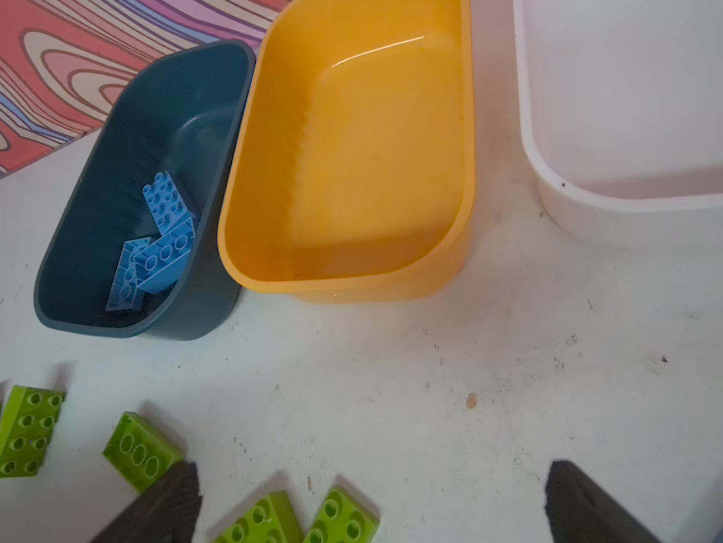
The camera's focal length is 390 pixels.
> Tapping the white tub at (618, 91) on its right edge sends it which way, toward the centre or away from the centre of the image?
Toward the centre.
> Which side of the white tub at (618, 91) do I nudge, left or right, so it ends up farther from the middle of the image?
Left.
